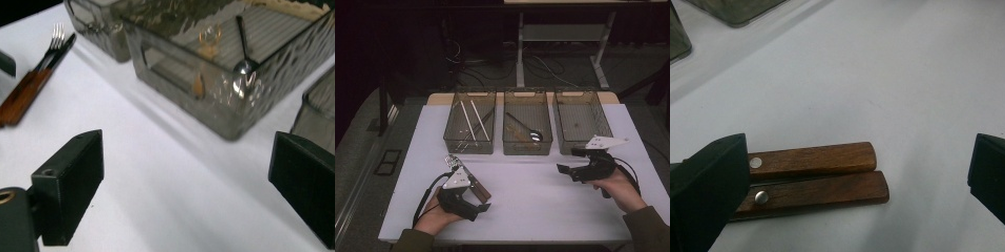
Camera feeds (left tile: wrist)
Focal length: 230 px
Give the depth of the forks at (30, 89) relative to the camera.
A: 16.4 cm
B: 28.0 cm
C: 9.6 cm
B

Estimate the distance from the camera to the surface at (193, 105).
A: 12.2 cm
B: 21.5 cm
B

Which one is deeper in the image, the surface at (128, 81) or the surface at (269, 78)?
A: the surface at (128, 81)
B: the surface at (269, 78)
A

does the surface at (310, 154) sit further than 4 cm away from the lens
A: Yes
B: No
A

